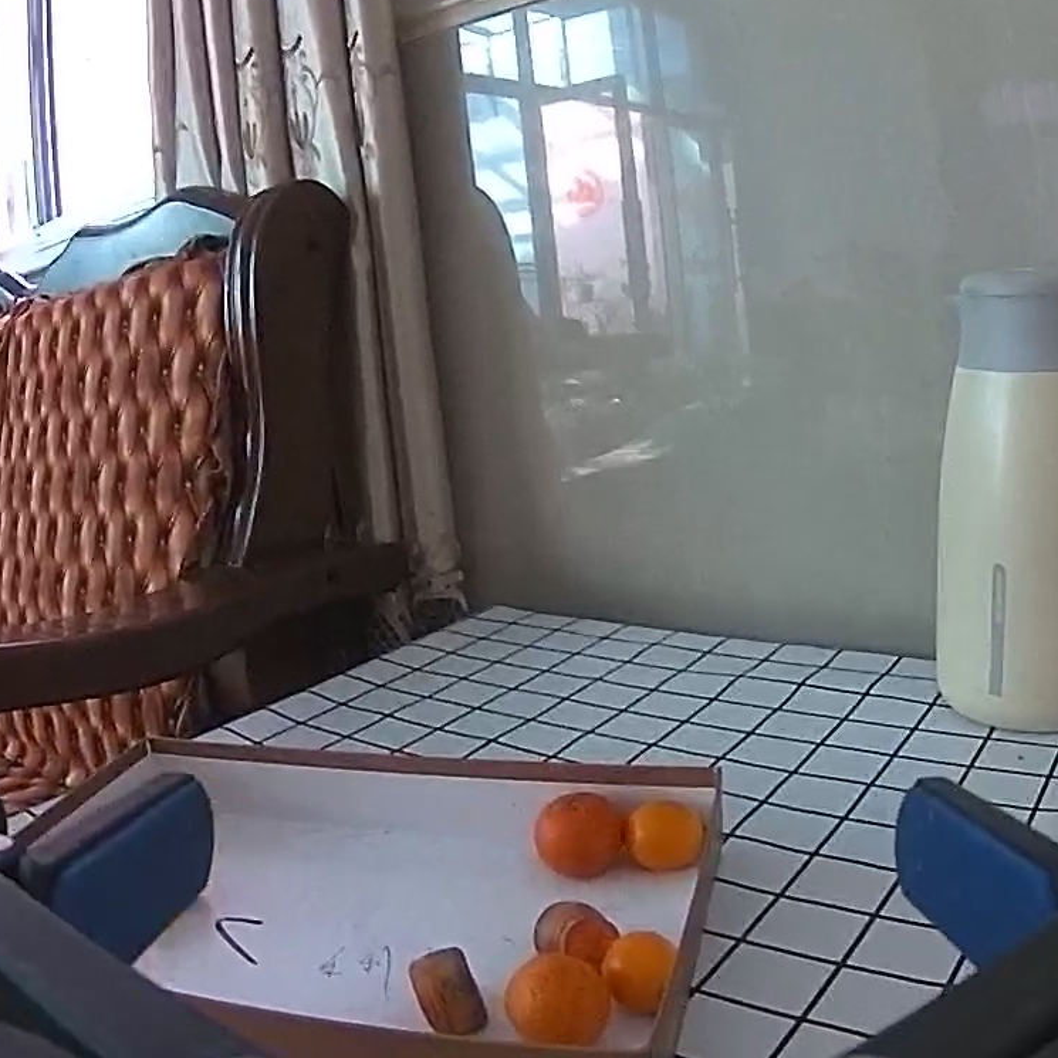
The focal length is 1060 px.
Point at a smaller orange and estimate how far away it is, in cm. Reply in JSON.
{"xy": [642, 957], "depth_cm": 38.2}
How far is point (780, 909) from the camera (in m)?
0.45
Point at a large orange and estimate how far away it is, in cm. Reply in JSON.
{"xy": [580, 828], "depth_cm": 48.5}
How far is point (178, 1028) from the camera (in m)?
0.06
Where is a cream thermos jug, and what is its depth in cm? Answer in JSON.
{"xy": [1037, 470], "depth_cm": 55.9}
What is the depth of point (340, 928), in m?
0.46
